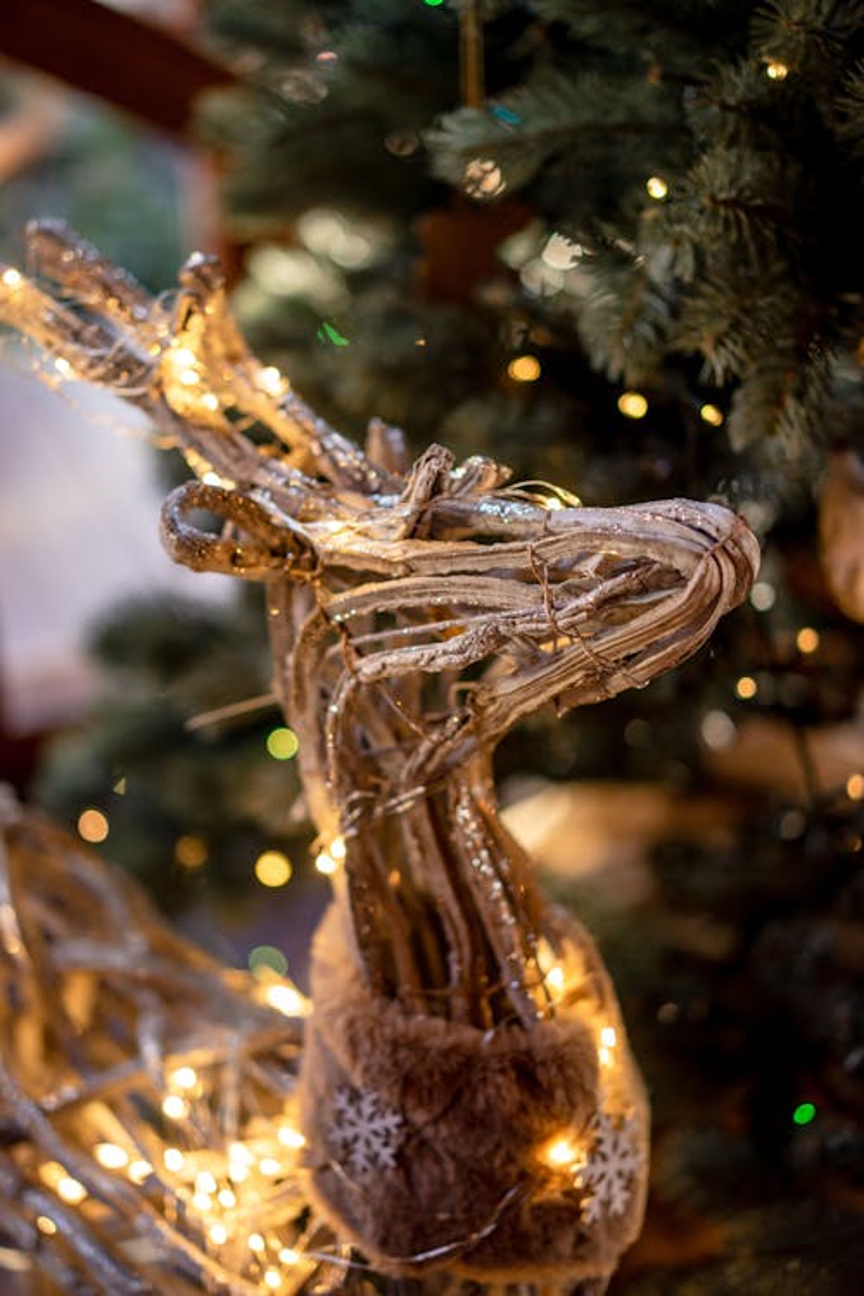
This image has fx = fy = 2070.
* **the white snowflake at x=610, y=1167 observed depth (centimeters):** 65
* **depth at the point at x=671, y=628 (centimeters):** 57
* **farthest of the point at x=406, y=740 and the point at x=412, y=47:** point at x=412, y=47
* **range to the point at x=540, y=1077 (centimeters):** 64
* **the white snowflake at x=610, y=1167 to the point at x=671, y=628 straight line (centimeters):** 19
